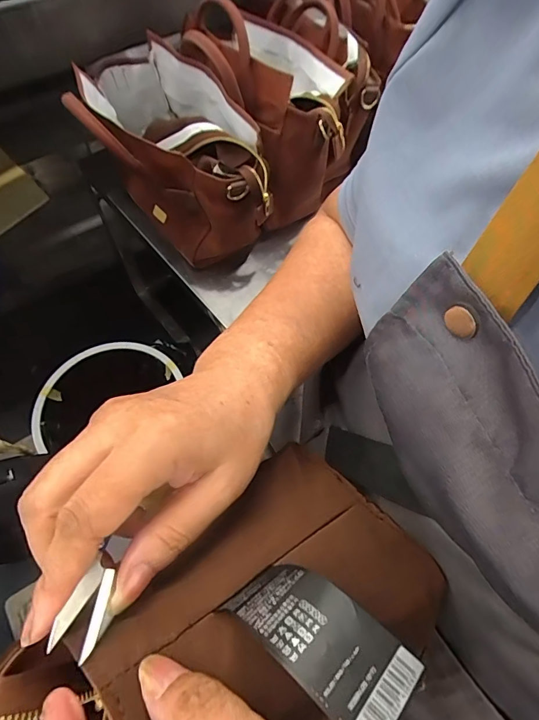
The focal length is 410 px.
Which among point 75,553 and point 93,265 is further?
point 93,265

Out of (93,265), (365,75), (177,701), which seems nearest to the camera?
(177,701)

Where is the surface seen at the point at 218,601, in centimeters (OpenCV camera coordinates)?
(-2.3, 10.8, 18.3)

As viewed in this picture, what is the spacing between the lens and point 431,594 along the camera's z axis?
8.45 inches

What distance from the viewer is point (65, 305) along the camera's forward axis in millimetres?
1073

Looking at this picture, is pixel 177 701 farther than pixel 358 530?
No

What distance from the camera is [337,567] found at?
209mm

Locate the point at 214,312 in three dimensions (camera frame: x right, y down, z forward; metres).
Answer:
(-0.079, -0.067, 0.585)

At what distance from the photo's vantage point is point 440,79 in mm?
193

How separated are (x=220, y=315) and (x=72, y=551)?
448 millimetres

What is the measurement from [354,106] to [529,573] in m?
0.61

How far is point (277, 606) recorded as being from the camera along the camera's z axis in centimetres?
16.7

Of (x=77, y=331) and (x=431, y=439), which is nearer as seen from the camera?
(x=431, y=439)

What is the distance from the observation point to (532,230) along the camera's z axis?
15.6 cm

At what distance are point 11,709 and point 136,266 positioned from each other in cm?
101.8

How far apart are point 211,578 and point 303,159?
518 millimetres

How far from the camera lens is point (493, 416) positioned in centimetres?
16.2

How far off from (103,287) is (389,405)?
1.03 m

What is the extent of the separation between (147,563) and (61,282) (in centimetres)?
99.5

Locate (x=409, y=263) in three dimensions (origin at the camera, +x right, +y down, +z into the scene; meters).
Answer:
(0.065, -0.045, 0.192)

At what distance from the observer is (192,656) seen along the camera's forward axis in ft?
0.54

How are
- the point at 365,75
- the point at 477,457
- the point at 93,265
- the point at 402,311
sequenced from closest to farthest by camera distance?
the point at 477,457 < the point at 402,311 < the point at 365,75 < the point at 93,265

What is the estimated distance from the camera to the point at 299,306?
27.9cm
